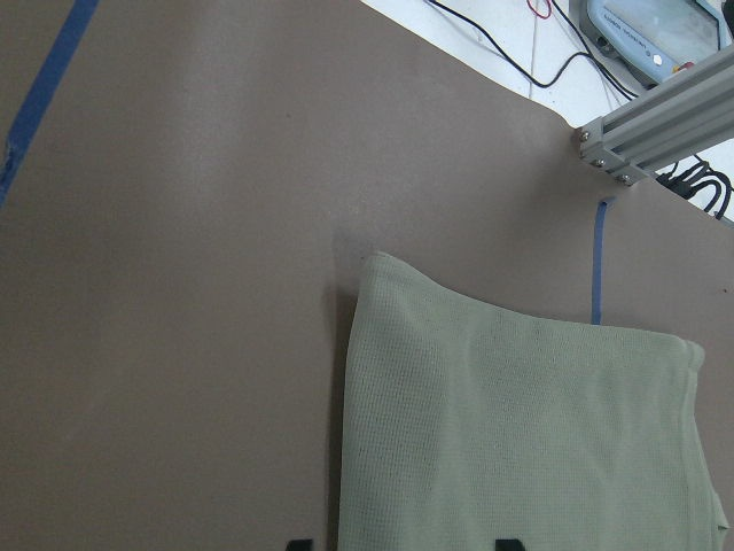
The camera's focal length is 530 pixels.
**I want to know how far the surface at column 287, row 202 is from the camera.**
Approximately 31.4 cm

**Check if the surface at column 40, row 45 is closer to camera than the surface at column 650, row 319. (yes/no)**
Yes

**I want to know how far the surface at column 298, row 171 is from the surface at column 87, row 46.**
Approximately 12.8 cm

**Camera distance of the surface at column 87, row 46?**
Approximately 27.9 cm

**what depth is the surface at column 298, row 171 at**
Approximately 32.3 cm

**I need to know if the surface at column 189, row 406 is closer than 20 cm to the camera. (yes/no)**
No

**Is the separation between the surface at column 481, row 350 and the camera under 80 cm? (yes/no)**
Yes

